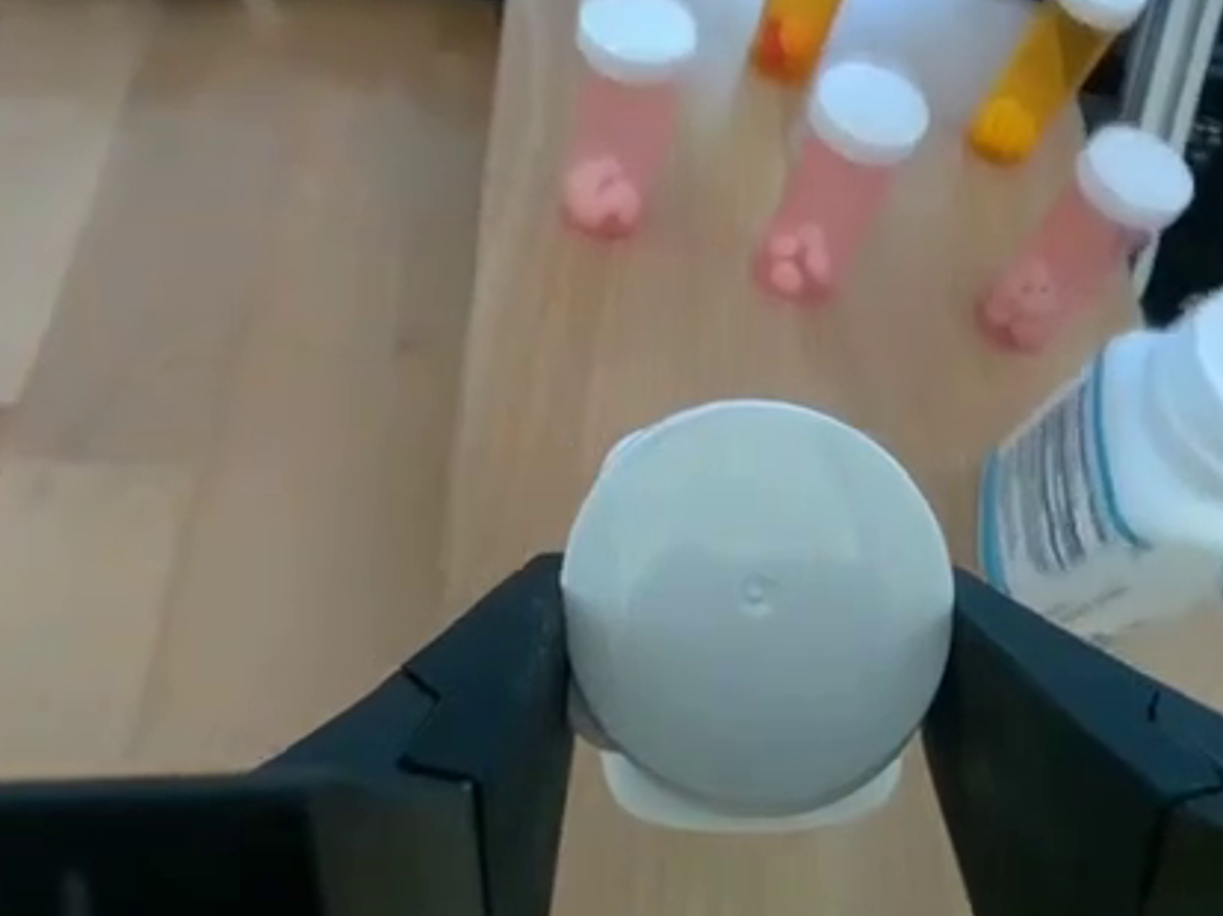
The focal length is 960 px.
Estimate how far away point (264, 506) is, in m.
0.261
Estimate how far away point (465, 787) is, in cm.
6.0
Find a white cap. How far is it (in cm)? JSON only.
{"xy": [754, 571], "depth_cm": 9.4}
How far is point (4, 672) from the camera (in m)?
0.228
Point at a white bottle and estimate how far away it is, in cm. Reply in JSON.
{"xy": [1147, 486], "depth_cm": 18.2}
